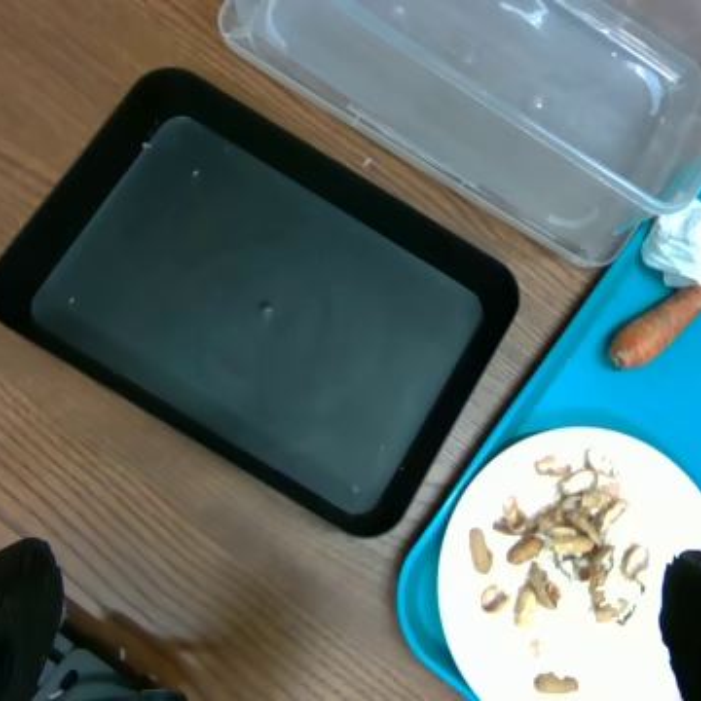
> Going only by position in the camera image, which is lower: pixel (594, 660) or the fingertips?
Pixel (594, 660).
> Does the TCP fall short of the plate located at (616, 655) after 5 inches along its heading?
Yep.
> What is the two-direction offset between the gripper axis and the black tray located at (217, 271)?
Left: 9.2 centimetres, then down: 5.8 centimetres.
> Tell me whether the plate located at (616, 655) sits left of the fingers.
Nope.
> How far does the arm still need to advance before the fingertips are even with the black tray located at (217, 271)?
31.0 centimetres.
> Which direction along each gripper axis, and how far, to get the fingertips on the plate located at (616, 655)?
Right: 15.5 centimetres, then down: 26.3 centimetres, then forward: 19.3 centimetres.
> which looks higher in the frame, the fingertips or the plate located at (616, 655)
The fingertips.
